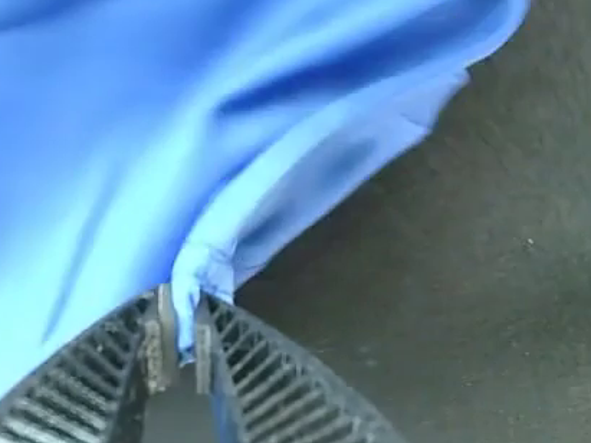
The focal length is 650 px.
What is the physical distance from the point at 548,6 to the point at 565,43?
14 mm

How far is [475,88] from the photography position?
23.1 cm

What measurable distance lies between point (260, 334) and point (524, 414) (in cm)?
17.4

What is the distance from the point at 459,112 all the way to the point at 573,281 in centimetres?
7.5

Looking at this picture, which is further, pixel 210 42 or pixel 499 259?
pixel 499 259

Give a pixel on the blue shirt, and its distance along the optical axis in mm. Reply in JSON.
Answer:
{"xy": [154, 97], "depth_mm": 178}

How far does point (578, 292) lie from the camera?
249 mm

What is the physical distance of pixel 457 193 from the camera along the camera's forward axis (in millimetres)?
239

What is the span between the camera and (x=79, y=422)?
0.094 m

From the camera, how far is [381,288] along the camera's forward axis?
245 millimetres

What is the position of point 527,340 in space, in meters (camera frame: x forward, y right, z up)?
(0.253, 0.085, -0.044)

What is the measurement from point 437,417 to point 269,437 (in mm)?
179

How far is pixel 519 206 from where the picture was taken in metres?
0.241

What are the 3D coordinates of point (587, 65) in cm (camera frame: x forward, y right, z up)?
(23.1, 9.8, 5.3)

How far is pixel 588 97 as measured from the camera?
233 mm

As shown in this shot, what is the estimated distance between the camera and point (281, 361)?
11.3cm

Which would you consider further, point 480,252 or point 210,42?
point 480,252

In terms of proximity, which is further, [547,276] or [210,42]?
[547,276]
